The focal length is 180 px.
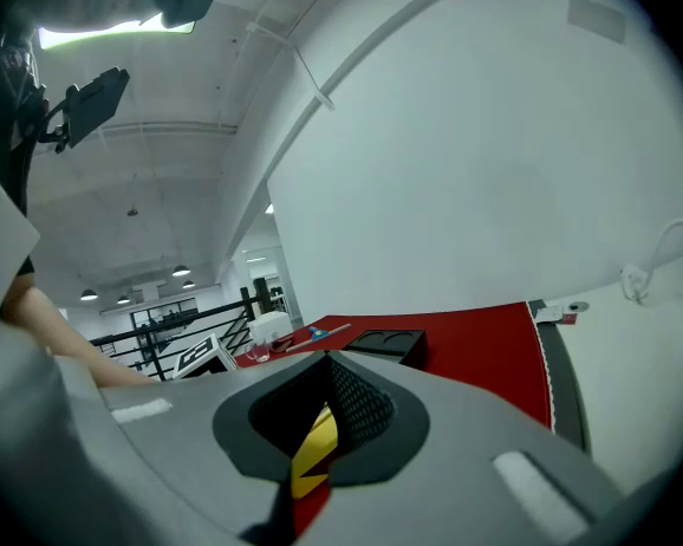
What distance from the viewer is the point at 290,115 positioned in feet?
3.52

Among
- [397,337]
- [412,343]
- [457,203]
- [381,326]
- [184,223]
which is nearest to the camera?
[412,343]

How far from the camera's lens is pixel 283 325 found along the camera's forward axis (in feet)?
4.42

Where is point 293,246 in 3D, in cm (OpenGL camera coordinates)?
(-41.4, 23.1, -149.8)

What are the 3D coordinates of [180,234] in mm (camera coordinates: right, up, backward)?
(-5287, 1251, -4529)

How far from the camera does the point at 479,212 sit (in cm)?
53.4

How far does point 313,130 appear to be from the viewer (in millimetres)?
1016

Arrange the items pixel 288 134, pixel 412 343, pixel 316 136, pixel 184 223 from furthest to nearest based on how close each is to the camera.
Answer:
pixel 184 223 > pixel 288 134 > pixel 316 136 > pixel 412 343

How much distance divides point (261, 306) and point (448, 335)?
262.0 cm

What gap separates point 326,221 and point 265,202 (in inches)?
58.15

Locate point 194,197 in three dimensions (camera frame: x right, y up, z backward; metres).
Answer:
(-3.595, 1.842, -3.386)

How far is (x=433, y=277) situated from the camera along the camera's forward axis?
0.72 metres

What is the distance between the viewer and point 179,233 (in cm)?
445.3

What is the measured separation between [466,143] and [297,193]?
3.768ft

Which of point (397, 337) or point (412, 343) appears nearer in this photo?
point (412, 343)

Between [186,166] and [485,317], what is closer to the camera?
[485,317]

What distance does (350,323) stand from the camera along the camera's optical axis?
98.5 cm

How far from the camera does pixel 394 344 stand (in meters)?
0.44

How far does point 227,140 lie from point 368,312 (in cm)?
349.0

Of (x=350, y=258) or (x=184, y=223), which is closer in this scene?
(x=350, y=258)

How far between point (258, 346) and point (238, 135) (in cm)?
283.7

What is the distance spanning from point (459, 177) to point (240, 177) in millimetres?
2557

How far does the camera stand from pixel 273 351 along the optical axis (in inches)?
31.56
